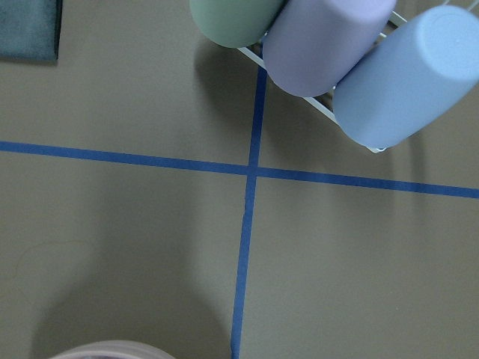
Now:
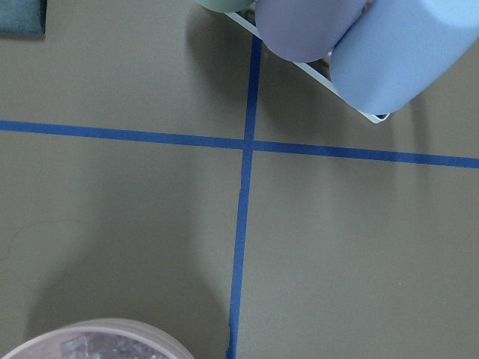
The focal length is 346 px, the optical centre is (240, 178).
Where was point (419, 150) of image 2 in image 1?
[417, 180]
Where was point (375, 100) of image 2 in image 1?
[375, 136]
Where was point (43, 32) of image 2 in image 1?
[55, 58]
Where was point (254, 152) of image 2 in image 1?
[257, 178]
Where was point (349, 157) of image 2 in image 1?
[350, 185]
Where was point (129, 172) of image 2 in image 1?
[136, 195]
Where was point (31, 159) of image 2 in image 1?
[40, 181]
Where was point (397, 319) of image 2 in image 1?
[393, 343]
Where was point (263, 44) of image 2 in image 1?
[268, 74]
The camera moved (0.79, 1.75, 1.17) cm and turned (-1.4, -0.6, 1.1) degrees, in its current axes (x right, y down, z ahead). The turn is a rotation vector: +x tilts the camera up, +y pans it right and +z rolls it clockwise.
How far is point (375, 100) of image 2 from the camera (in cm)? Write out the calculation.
In image 1: (375, 136)
Lens distortion: small
Corrected for the turn = (375, 136) rotated by (1.4, 0.6, -1.1) degrees = (379, 125)
Parallax in y = 125 − 100 = 25 px
Pixels from centre = 125 − 178 = -53 px
Depth = (focal length × move down − pixels from centre × move ahead) ÷ parallax = (346 × 1.75 − (-53) × 1.17) ÷ 25 = (605.5 − (-62.01)) ÷ 25 = 667.51 ÷ 25 = 26.7 cm
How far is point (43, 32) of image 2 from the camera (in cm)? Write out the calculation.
In image 1: (55, 58)
Lens distortion: small
Corrected for the turn = (55, 58) rotated by (1.4, 0.6, -1.1) degrees = (56, 53)
Parallax in y = 53 − 32 = 21 px
Pixels from centre = 53 − 178 = -125 px
Depth = (focal length × move down − pixels from centre × move ahead) ÷ parallax = (346 × 1.75 − (-125) × 1.17) ÷ 21 = (605.5 − (-146.25)) ÷ 21 = 751.75 ÷ 21 = 35.8 cm
